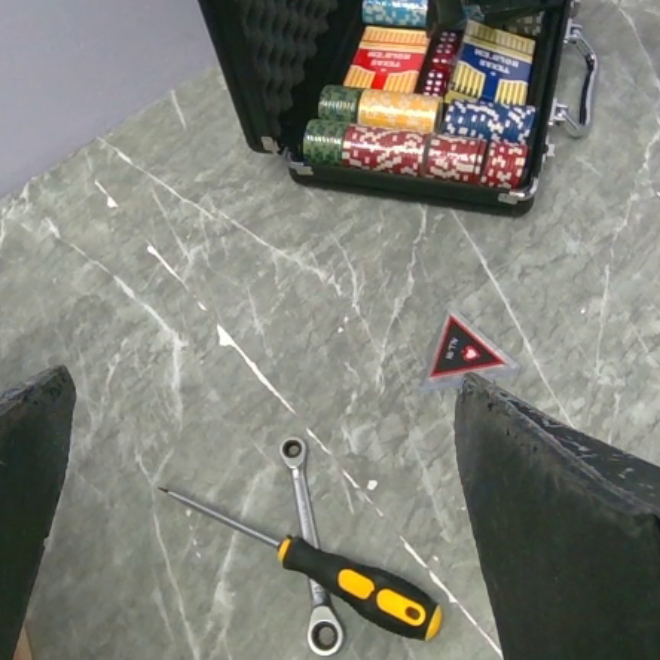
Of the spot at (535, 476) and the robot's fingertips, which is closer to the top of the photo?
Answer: the robot's fingertips
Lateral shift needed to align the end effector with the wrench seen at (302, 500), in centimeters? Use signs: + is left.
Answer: -1.4
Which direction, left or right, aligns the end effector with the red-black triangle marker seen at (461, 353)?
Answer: right
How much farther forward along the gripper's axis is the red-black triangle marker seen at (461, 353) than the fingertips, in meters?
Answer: 0.190
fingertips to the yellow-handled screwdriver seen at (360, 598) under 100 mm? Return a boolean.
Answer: false
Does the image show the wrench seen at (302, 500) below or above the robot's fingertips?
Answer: below
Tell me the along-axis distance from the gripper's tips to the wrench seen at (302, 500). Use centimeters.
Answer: 9.2
